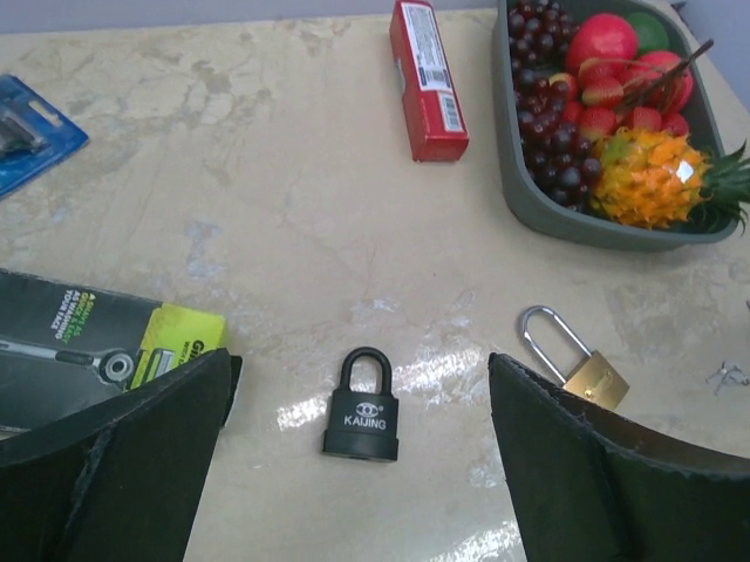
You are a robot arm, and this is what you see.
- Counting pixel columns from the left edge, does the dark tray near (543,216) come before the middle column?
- no
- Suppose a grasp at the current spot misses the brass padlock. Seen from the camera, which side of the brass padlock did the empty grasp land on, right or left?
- left
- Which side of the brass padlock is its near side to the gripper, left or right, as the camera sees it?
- left
